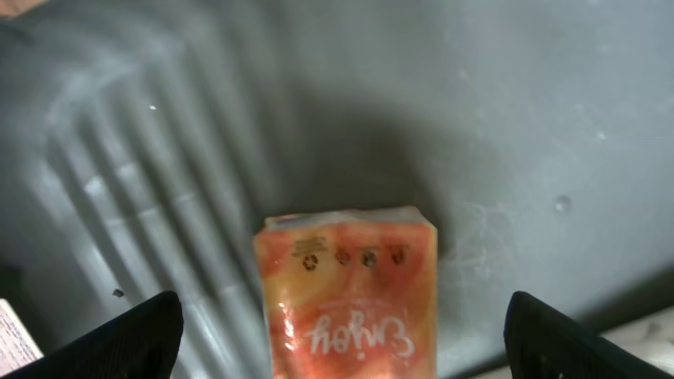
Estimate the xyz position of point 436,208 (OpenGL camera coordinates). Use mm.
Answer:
(36, -7, -124)

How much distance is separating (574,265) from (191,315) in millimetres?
147

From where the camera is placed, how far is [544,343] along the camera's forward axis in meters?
0.078

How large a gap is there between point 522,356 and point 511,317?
0.010 m

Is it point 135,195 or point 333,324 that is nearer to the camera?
point 333,324

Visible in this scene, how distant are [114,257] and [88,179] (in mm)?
30

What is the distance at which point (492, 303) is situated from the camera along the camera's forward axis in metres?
0.131

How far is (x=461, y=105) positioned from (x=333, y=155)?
0.048 metres

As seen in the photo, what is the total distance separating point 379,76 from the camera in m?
0.116

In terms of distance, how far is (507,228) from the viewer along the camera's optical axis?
0.126 meters

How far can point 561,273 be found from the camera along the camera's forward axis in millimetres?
129

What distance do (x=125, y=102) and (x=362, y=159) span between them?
0.084 m

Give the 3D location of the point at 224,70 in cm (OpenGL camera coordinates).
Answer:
(-3.8, 4.0, -11.5)

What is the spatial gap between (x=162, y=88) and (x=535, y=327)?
131 mm

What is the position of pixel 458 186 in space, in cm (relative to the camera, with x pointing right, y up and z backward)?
(4.3, 0.1, -12.3)

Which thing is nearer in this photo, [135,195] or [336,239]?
[336,239]

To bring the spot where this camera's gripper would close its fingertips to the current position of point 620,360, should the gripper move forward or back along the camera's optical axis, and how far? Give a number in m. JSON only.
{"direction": "back", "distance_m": 0.034}

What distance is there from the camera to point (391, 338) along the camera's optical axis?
0.325 feet

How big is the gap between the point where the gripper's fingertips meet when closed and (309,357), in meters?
0.018

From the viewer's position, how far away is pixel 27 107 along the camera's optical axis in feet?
0.364

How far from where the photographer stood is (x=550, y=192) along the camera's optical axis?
0.124 metres

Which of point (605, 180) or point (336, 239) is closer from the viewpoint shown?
point (336, 239)

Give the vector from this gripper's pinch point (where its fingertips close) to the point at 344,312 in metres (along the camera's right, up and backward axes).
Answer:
(0.003, -0.001, -0.003)

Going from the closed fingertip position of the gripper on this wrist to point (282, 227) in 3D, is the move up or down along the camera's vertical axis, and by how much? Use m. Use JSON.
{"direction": "up", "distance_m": 0.023}

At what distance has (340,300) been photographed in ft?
0.320
